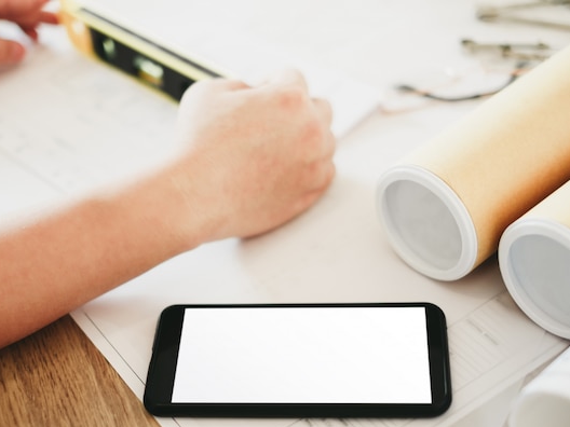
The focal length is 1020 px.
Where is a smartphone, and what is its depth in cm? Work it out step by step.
Location: (299, 361)
Opposite edges: (150, 363), (448, 359)
Apparent size = √((448 - 150)² + (363 - 359)²) = 298 px
True size ≈ 14.3 cm
Depth = focal length · true size / apparent size = 1020 · 14.3 / 298 = 48.9 cm
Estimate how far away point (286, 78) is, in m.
0.59
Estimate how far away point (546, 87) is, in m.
0.52
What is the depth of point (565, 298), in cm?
48.7
